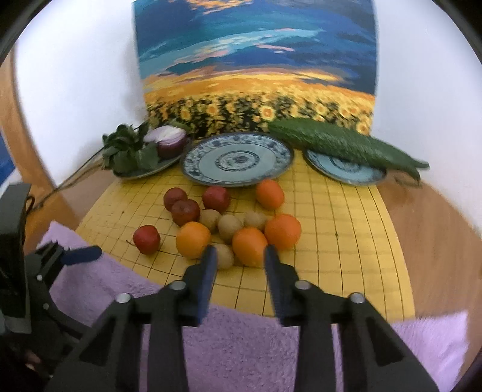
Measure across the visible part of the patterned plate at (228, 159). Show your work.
Real size ≈ 17.0 cm
Edge pixels: (181, 164), (293, 155)
Apparent size = √((293 - 181)² + (164 - 155)²) = 112 px
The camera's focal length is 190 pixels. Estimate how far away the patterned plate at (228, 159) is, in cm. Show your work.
Distance from the camera = focal length × real size / apparent size = 190 × 17.0 / 112 = 28.8 cm
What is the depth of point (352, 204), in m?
0.207
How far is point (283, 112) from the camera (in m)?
0.317
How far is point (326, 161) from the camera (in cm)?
27.2
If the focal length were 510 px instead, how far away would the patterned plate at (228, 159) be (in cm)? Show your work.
Distance from the camera = focal length × real size / apparent size = 510 × 17.0 / 112 = 77.4 cm
